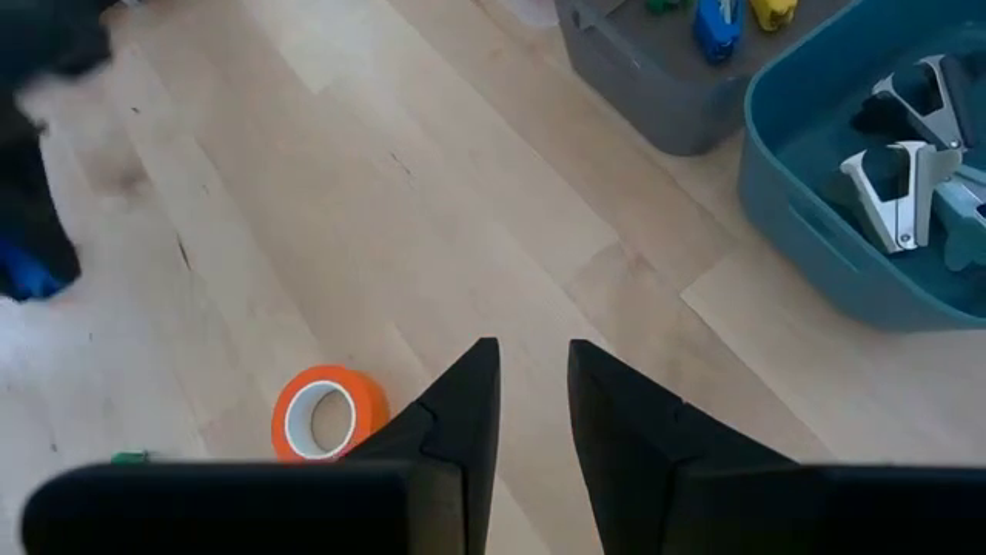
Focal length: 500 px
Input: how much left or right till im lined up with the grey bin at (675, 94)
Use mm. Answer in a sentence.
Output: Seen from the wrist camera, the grey bin at (675, 94) is offset from the fingertips by 81 mm right.
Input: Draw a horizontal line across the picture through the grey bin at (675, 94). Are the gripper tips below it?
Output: Yes.
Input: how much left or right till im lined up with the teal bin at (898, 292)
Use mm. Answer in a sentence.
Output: Seen from the wrist camera, the teal bin at (898, 292) is offset from the fingertips by 150 mm right.
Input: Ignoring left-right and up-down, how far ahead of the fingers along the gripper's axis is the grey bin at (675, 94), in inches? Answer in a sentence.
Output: To be level with the grey bin at (675, 94), the gripper must still advance 6.6 in.
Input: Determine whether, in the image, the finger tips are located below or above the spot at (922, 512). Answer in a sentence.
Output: The finger tips appear above the spot at (922, 512) in the image.
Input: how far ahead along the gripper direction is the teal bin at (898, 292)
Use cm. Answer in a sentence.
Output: In the gripper's forward direction, the gap from the tips to the teal bin at (898, 292) measures 8.5 cm.
